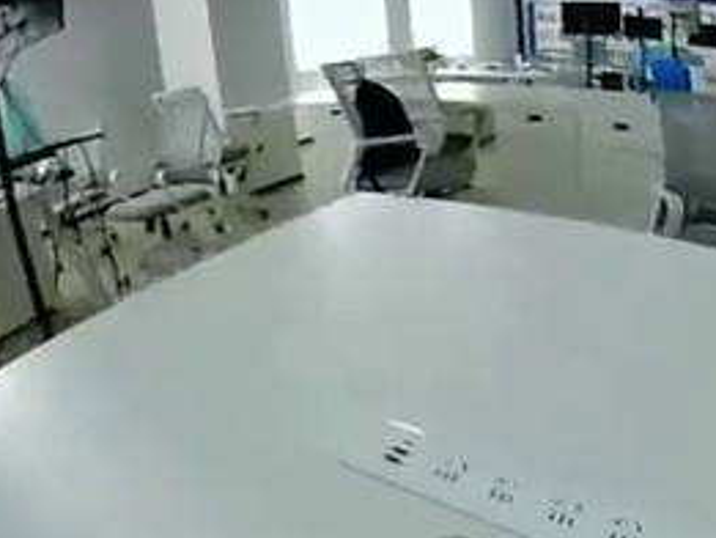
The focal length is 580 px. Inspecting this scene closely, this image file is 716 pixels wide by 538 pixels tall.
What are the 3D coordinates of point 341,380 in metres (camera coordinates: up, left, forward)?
(-0.096, 0.014, 0.495)

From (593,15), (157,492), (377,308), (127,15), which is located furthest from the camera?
(593,15)

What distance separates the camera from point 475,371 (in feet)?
1.590

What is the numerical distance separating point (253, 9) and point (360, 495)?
4544 millimetres

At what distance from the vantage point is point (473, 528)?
0.320 meters

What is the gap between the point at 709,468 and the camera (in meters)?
0.338

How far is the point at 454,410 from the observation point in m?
0.436

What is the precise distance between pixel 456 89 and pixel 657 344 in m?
3.057

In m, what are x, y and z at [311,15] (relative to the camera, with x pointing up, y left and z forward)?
(2.502, 0.446, 5.268)

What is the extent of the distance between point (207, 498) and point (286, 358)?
192 mm

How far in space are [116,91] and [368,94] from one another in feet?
9.774

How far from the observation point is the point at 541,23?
6274 millimetres

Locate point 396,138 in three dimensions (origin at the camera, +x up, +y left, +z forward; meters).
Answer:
(0.551, -0.157, 2.389)

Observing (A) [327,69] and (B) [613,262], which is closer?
(B) [613,262]

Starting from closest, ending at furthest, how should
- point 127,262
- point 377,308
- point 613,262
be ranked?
point 377,308, point 613,262, point 127,262

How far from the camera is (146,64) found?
4659 millimetres

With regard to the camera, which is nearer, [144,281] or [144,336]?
[144,336]

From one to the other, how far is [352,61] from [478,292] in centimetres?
212.4

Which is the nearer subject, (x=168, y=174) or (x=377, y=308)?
(x=377, y=308)

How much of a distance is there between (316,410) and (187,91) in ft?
10.405

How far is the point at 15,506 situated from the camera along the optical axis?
0.371 metres

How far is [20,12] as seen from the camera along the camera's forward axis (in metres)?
1.472

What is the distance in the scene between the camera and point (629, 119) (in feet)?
7.432
